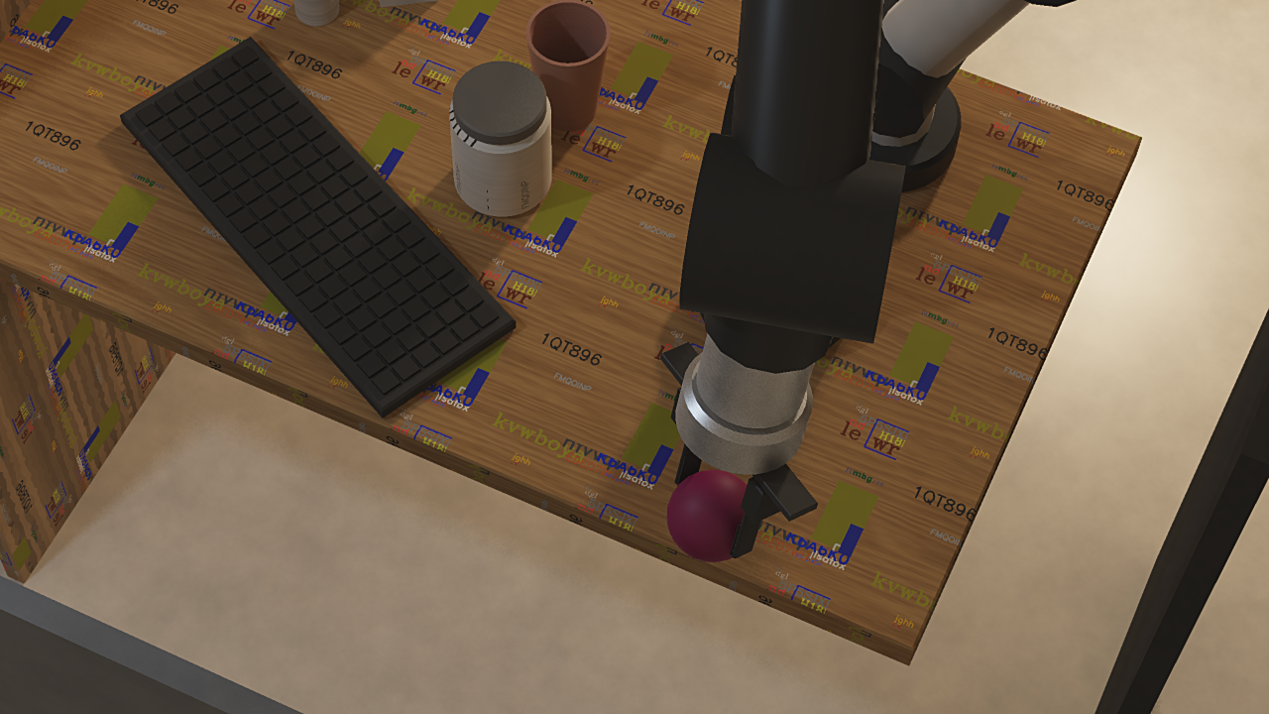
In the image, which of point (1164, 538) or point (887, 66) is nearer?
point (887, 66)

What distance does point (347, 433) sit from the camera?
269.2cm

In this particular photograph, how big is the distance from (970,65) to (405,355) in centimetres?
121.6

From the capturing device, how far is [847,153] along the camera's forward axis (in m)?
1.312

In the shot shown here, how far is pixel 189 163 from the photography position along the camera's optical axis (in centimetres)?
203.0

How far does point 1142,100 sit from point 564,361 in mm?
1214

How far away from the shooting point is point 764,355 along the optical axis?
1369mm

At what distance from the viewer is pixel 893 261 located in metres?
2.016

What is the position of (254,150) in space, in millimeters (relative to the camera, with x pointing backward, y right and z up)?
(-2041, -308, 167)

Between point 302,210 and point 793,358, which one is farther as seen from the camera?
point 302,210

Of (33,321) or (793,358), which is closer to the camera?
(793,358)

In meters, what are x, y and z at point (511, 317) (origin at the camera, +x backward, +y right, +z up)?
(-1.965, -0.096, 0.031)

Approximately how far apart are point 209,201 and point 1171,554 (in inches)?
32.89

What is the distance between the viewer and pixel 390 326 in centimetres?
195.5

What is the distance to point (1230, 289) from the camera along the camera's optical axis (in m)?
2.810

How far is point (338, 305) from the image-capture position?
1963 mm

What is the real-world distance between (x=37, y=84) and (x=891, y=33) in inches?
27.96
